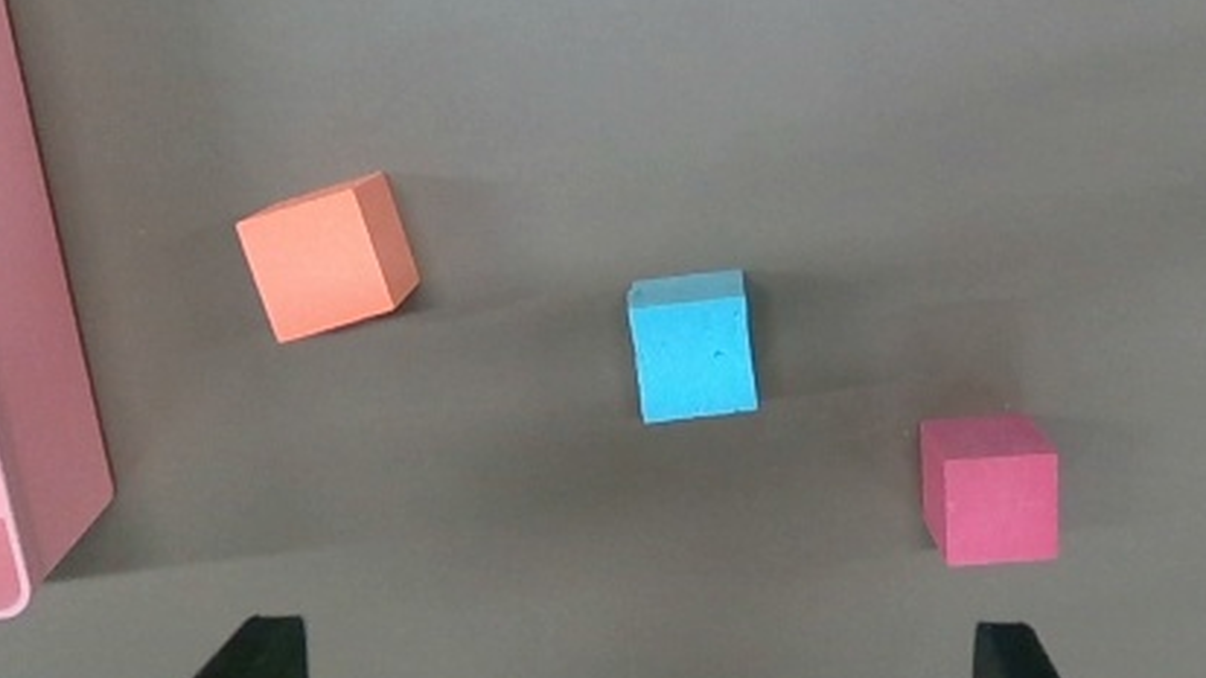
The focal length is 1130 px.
Suppose the lens faces south horizontally: is the red cube at 988,484 more to the west or east of the image centre?

West.

If the robot finishes with the red cube at 988,484 and moves on to the blue block at 691,344, is its sideways motion in the image to the left or right?

Left.

Does the right half of the photo contain more or less of the orange cube at 321,254 than the left half?

Less.

Suppose a caption reads 'the orange cube at 321,254 appears on the right side of the blue block at 691,344'. Is the caption in error?

Yes.

